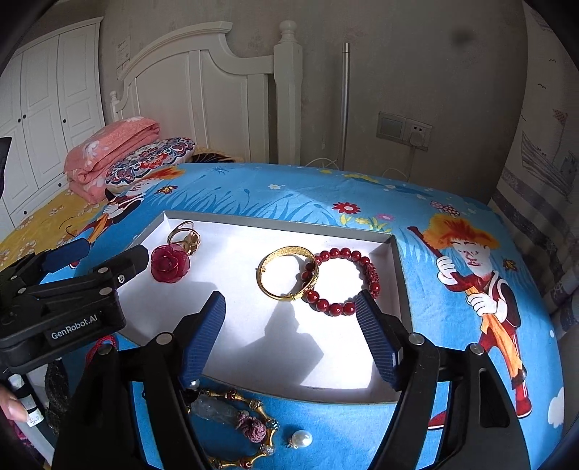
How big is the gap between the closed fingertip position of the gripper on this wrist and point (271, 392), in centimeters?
7.7

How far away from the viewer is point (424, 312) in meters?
0.182

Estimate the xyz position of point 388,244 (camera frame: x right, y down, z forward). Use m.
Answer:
(0.105, 0.006, 0.228)

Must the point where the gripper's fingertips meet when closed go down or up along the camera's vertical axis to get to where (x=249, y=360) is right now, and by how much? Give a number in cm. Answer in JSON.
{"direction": "down", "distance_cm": 5.9}

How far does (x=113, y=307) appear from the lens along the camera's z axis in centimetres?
7.4

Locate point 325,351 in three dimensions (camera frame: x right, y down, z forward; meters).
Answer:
(0.027, 0.089, 0.160)

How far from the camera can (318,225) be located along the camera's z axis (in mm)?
236

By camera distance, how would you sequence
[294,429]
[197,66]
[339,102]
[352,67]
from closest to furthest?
[294,429] → [352,67] → [339,102] → [197,66]

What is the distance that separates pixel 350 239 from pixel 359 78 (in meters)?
0.597

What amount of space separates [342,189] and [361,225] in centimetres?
10.0

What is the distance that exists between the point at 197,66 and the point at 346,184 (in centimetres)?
85.4

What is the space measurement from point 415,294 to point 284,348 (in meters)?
0.142

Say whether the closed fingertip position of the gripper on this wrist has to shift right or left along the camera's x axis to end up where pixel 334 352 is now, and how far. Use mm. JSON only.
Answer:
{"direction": "right", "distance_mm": 33}

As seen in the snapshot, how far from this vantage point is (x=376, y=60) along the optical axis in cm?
47.5

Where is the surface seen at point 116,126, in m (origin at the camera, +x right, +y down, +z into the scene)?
(-0.897, -0.580, 0.772)

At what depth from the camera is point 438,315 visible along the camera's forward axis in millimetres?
177

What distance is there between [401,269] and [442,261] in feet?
0.328

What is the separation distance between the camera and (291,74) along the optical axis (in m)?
0.560

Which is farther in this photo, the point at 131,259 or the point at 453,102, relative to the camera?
the point at 453,102

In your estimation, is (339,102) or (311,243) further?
(339,102)

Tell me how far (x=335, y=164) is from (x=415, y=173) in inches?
10.86

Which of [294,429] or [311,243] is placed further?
[311,243]

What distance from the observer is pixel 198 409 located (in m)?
0.110

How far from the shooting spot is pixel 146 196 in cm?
36.2

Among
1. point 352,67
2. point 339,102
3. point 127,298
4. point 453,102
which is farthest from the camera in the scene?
point 339,102

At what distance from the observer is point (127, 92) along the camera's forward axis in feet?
3.030

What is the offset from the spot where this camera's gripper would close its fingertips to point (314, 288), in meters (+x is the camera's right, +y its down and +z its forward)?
(0.020, 0.008, 0.069)
